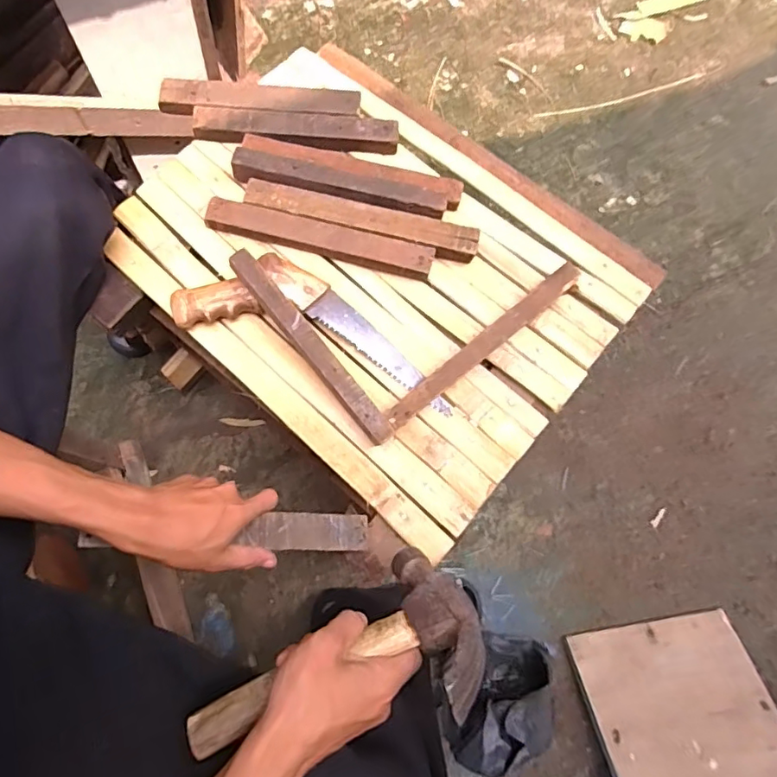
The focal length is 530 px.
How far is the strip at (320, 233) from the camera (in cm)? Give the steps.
Edges: (206, 210), (431, 265)
True span across the line of sight ≈ 25.4 cm
Span in the image = √((431 − 206)² + (265 − 210)²) = 232 px
Depth = focal length × true span ÷ span in the image = 530 × 25.4 ÷ 232 = 58.0 cm
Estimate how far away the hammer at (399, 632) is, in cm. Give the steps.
Edges: (186, 720), (484, 673)
True span across the line of sight ≈ 20.9 cm
Span in the image = √((484 − 186)² + (720 − 673)²) = 302 px
Depth = focal length × true span ÷ span in the image = 530 × 20.9 ÷ 302 = 36.7 cm
